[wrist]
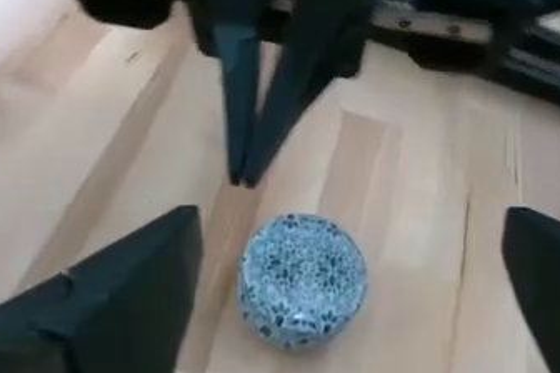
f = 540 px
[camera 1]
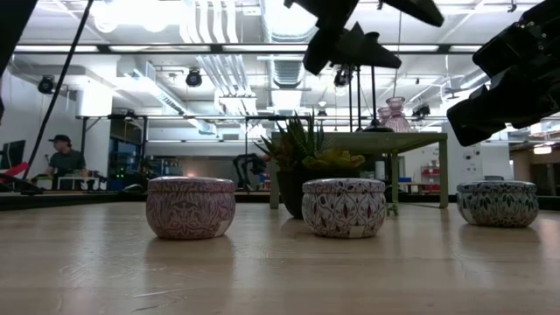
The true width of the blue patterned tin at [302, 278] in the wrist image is 6.2 centimetres.
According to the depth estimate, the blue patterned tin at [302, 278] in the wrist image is 26.1 centimetres from the camera.
